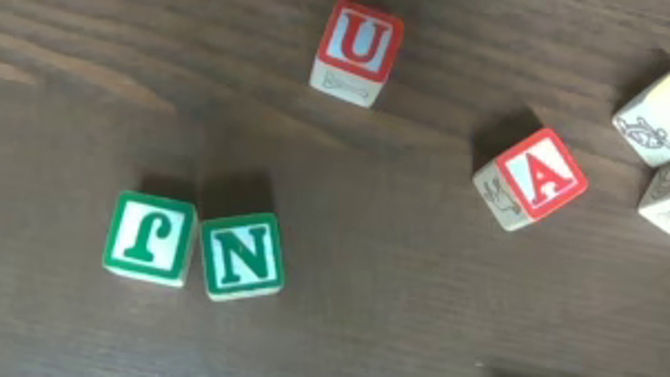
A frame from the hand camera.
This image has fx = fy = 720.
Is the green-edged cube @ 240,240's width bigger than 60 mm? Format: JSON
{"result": false}
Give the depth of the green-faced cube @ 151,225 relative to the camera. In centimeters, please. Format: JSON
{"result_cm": 27.3}
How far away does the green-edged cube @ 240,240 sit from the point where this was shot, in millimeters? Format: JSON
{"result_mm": 275}
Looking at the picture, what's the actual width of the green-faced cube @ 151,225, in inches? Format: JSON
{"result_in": 1.2}
